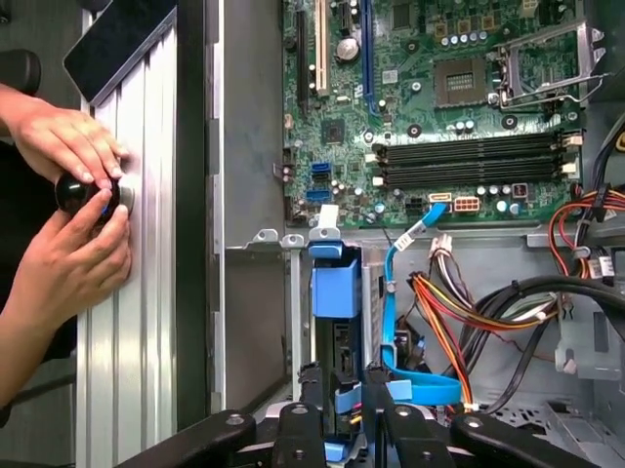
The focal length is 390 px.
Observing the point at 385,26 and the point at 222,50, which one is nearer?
the point at 222,50

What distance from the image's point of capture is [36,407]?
1.492m

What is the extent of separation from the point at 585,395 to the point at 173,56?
0.517 m

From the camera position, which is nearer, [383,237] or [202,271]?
[202,271]

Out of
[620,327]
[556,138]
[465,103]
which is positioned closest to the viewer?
[620,327]

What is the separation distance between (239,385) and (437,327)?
14.4 cm

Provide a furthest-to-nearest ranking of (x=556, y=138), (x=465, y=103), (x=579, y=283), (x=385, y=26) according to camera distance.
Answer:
(x=385, y=26) > (x=465, y=103) > (x=556, y=138) > (x=579, y=283)

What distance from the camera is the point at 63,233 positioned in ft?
1.308

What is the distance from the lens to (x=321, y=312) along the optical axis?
0.681ft

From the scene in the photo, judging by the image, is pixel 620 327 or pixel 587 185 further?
pixel 587 185

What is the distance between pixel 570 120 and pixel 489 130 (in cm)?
5.9

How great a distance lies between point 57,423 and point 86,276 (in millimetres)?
1445

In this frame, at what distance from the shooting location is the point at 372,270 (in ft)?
0.753

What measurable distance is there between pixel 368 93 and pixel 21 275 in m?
0.411

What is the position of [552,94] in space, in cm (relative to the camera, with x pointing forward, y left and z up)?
(29.8, -18.7, 11.3)

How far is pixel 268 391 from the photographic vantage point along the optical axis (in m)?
0.317

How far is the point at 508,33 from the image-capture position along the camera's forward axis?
1.037 feet

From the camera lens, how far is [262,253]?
0.323 m

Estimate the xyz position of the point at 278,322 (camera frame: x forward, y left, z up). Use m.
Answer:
(0.356, 0.031, -0.077)

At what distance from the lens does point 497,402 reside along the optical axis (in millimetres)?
293

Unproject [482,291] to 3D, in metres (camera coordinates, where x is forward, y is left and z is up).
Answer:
(0.326, -0.145, -0.044)

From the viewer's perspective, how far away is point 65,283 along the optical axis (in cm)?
41.2

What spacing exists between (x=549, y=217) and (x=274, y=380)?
0.860 ft
